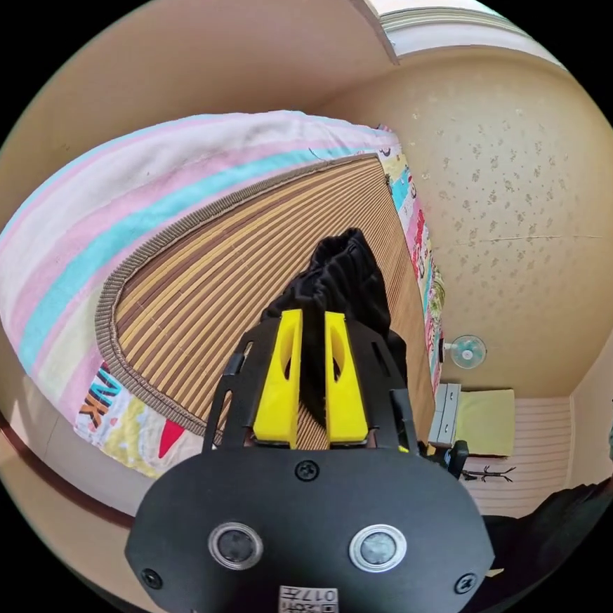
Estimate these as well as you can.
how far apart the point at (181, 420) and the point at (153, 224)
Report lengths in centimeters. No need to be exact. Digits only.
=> 17
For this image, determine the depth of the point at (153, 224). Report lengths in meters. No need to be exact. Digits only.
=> 0.13
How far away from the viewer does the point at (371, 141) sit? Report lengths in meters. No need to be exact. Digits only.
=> 0.56
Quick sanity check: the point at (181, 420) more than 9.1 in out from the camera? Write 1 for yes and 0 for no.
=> 0
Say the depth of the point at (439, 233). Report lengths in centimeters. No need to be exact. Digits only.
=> 129
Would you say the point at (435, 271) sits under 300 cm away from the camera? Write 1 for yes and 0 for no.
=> 1
